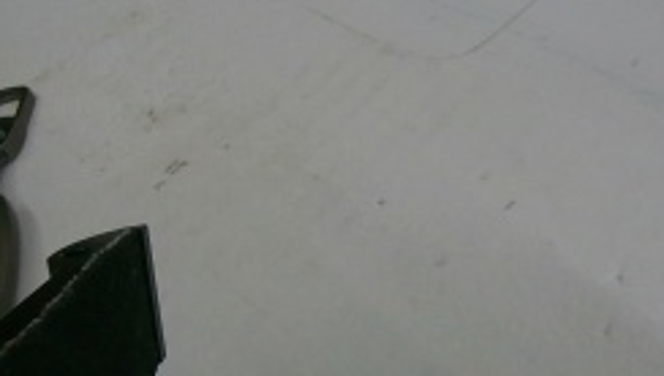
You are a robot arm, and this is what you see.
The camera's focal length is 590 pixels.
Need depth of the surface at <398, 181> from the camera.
The distance from the camera to the surface at <398, 181> is 0.214 m.
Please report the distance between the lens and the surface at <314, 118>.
The camera depth at the surface at <314, 118> is 0.241 m.
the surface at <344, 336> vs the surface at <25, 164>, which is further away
Of the two, the surface at <344, 336> and the surface at <25, 164>, the farther is the surface at <25, 164>.
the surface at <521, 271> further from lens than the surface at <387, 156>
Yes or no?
no
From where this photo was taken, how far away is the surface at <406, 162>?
The range from the camera to the surface at <406, 162> is 0.220 m.
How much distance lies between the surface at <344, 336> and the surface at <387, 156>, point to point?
The direct distance between the surface at <344, 336> and the surface at <387, 156> works out to 0.073 m.
